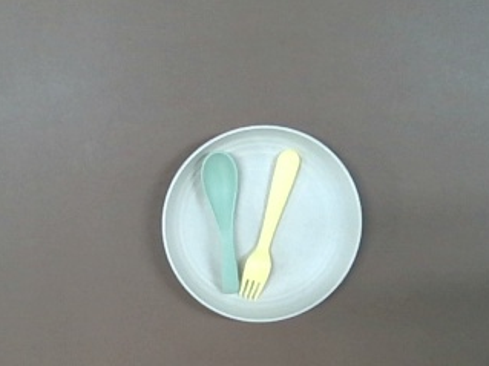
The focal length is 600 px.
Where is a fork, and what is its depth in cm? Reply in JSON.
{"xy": [255, 274], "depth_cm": 61.8}
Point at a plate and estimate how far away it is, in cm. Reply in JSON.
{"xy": [316, 239], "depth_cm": 61.7}
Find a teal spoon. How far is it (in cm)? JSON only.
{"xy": [218, 166], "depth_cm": 59.6}
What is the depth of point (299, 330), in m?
0.638
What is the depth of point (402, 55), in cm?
58.3
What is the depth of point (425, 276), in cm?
62.0
